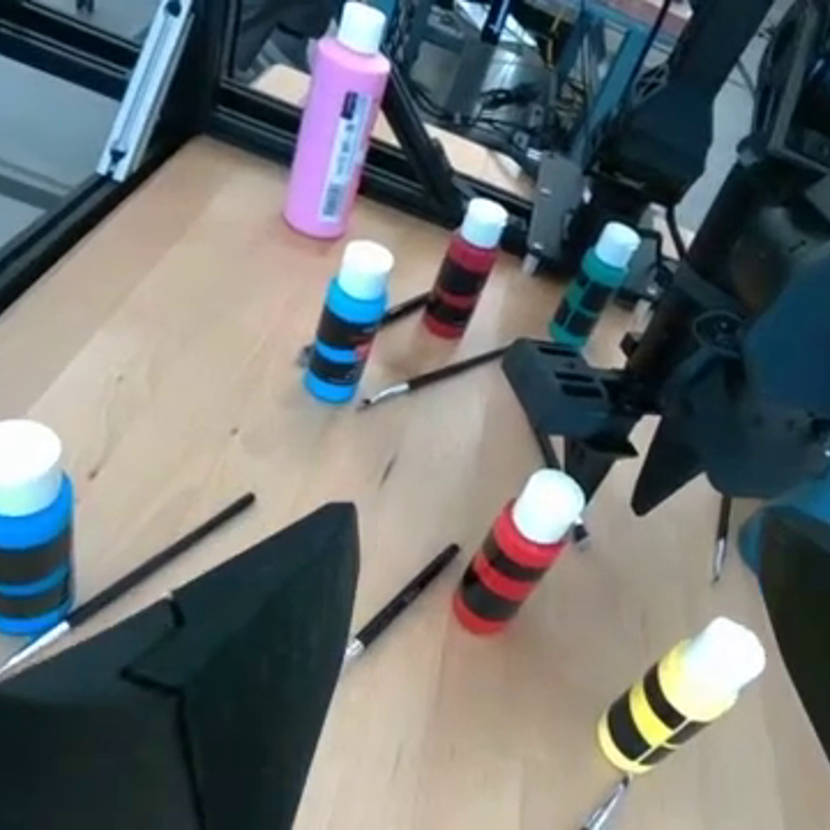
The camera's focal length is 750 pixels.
The forward offset of the yellow bottle from the gripper's fingertips along the approach axis is sixteen centimetres.
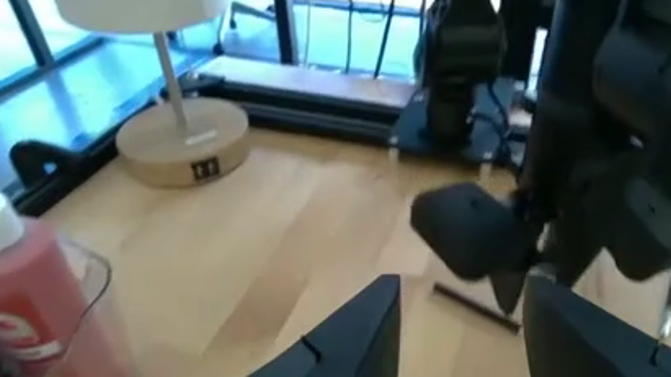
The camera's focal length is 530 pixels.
The forward offset of the bottle located at (8, 265) from the gripper's fingertips along the approach axis is fifteen centimetres.
